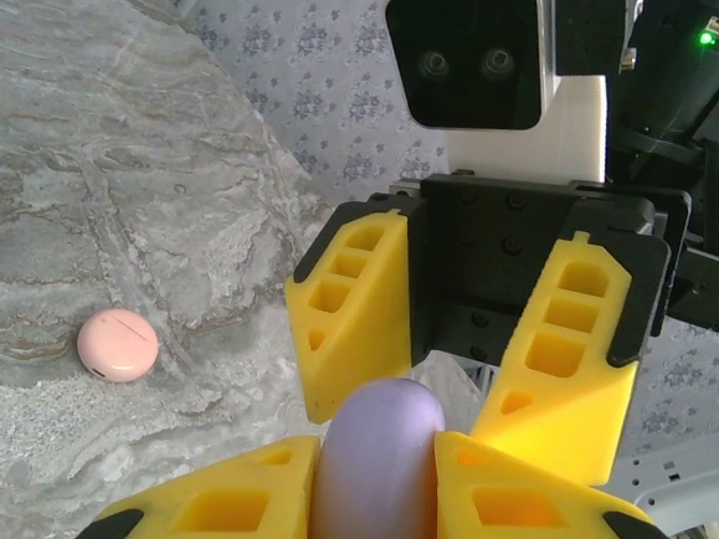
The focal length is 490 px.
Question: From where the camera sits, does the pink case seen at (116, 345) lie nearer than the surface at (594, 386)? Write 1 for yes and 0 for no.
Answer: 0

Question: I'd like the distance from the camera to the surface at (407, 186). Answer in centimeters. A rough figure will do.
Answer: The depth is 18 centimeters.

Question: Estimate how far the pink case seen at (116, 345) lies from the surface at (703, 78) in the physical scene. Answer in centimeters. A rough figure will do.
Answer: About 33 centimeters, straight-line.

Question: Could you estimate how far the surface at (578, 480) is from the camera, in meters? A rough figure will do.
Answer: Close to 0.11 meters.

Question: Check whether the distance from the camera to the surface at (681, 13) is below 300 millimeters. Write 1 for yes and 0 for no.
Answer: 1

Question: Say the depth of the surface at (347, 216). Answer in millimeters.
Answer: Maybe 156 millimeters.

